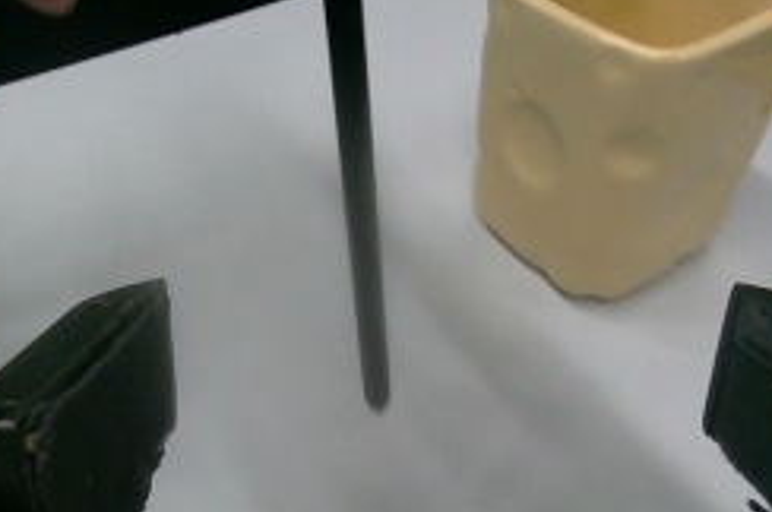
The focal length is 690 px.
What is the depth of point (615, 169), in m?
0.215
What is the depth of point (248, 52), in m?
0.414
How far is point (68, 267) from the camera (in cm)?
30.1
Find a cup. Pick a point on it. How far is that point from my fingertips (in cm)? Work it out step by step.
Where the fingertips would meet: pixel (426, 330), depth ≈ 11.2 cm
Cup: pixel (650, 14), depth ≈ 26.5 cm
Ahead = object depth - fingertip depth = 26.5 - 11.2 = 15.3 cm
Right of the fingertips ≈ 9.9 cm
Down from the fingertips ≈ -11.4 cm
Total distance = √(ahead² + right² + down²) = √(15.3² + 9.9² + (-11.4)²) = 21.5 cm
